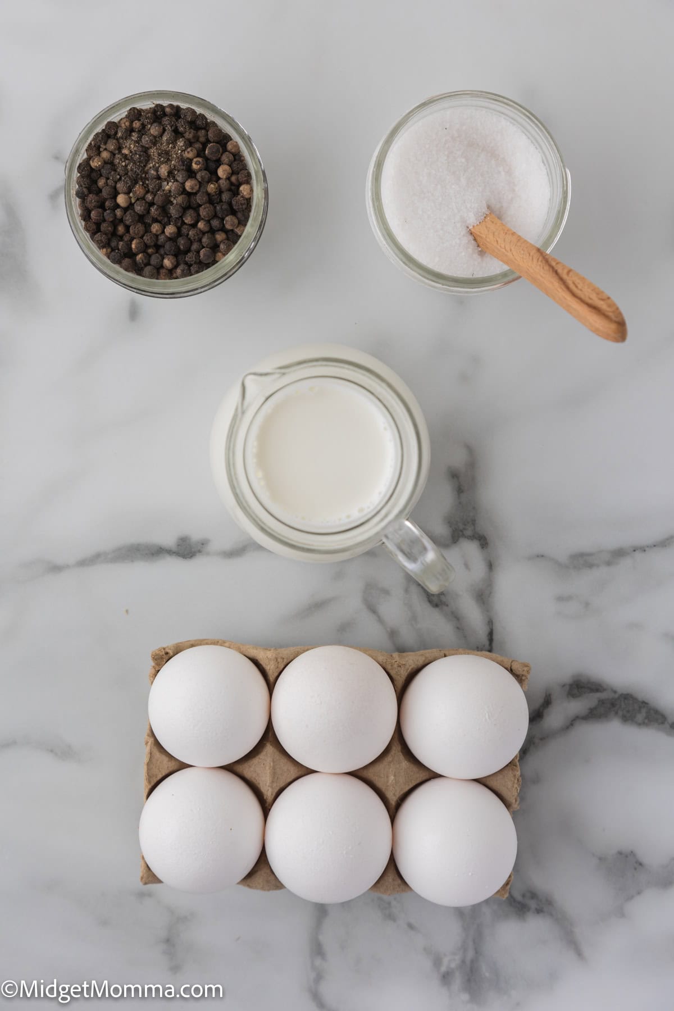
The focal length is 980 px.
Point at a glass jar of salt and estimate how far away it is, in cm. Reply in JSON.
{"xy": [464, 188], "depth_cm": 34.9}
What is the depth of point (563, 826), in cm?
38.8
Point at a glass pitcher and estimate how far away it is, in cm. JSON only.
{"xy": [350, 528], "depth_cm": 33.9}
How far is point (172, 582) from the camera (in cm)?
38.7
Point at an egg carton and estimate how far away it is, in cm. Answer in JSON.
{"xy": [286, 769], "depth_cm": 35.6}
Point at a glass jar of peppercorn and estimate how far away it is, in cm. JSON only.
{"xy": [165, 194], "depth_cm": 35.2}
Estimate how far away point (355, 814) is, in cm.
33.3
